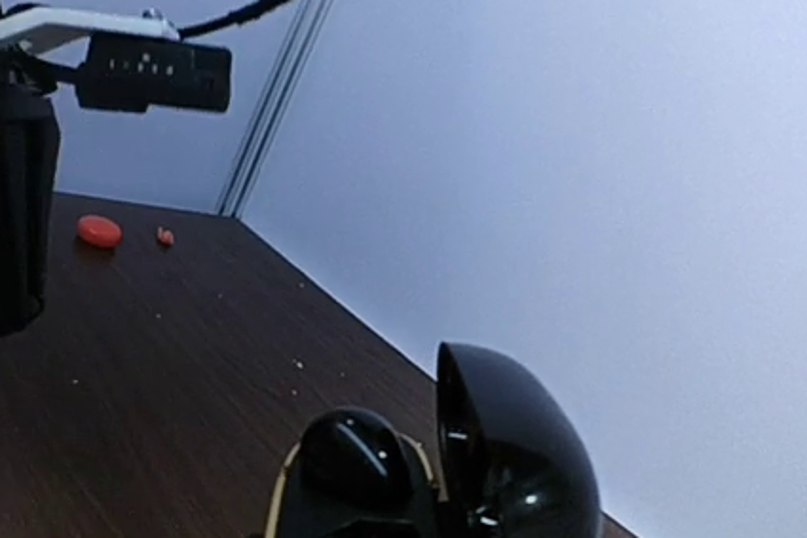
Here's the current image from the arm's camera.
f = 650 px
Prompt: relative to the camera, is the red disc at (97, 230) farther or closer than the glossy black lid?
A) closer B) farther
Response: B

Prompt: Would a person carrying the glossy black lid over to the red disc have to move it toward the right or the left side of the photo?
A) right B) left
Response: B

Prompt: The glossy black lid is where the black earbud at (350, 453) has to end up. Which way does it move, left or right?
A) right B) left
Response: A

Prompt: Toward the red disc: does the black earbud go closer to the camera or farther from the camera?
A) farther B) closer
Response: A

